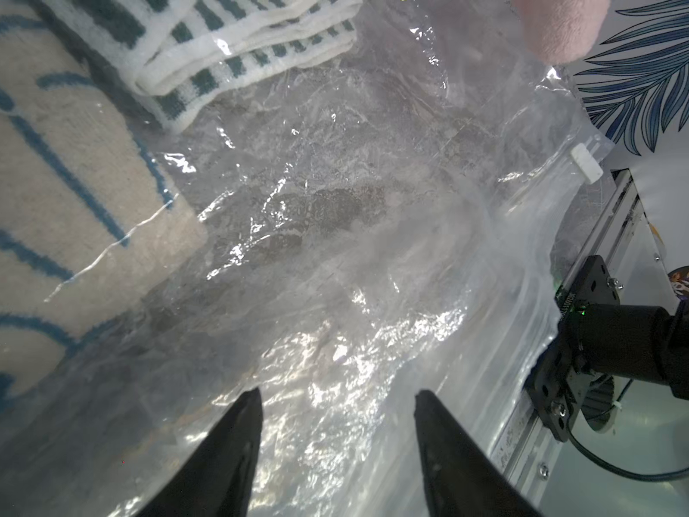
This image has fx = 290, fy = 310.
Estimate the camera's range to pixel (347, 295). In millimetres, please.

184 mm

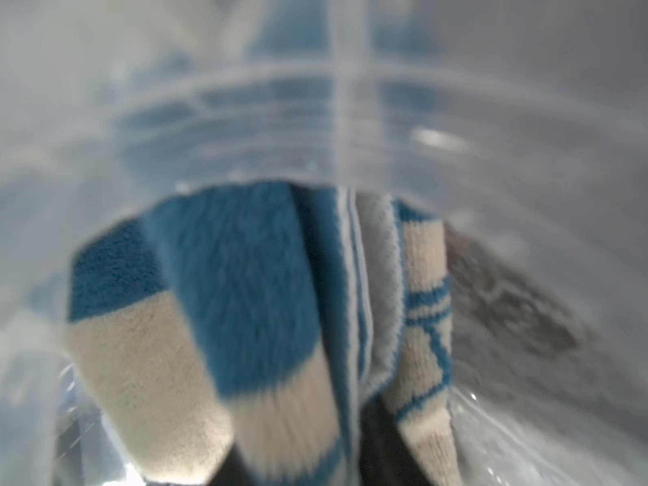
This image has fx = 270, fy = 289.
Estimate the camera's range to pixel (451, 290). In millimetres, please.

89 mm

